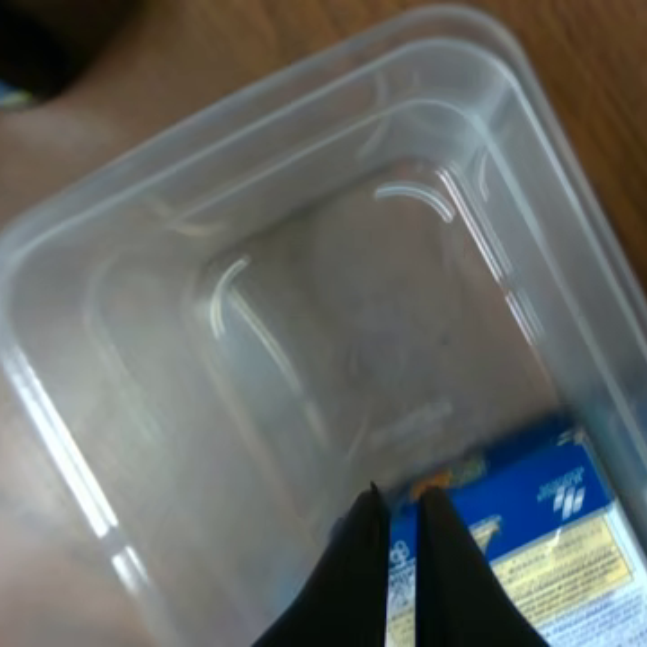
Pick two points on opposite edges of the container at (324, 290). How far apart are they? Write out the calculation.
True size ≈ 23.5 cm
Edge pixels: (114, 562), (646, 307)
Size in the image = sqrt((646 - 114)^2 + (562 - 307)^2) = 590 px
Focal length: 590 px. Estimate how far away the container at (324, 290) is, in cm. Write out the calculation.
Distance = focal length * true size / size in the image = 590 * 23.5 / 590 = 23.5 cm
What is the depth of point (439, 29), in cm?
21.7
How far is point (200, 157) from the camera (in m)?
0.22
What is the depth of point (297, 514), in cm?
23.2
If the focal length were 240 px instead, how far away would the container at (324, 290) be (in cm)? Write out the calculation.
Distance = focal length * true size / size in the image = 240 * 23.5 / 590 = 9.6 cm
